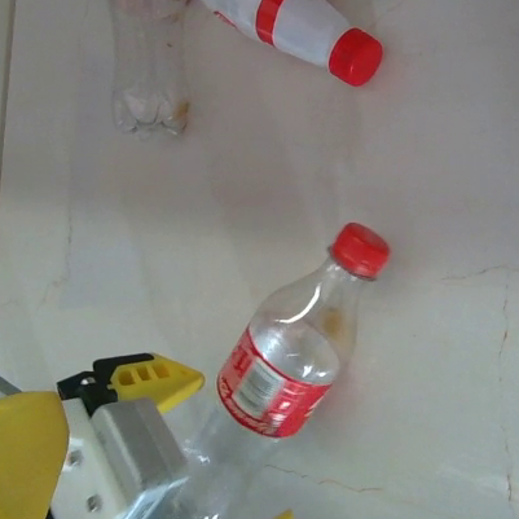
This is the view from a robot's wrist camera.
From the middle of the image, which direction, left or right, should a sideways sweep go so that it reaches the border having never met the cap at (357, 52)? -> Left.
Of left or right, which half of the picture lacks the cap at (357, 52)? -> Left.
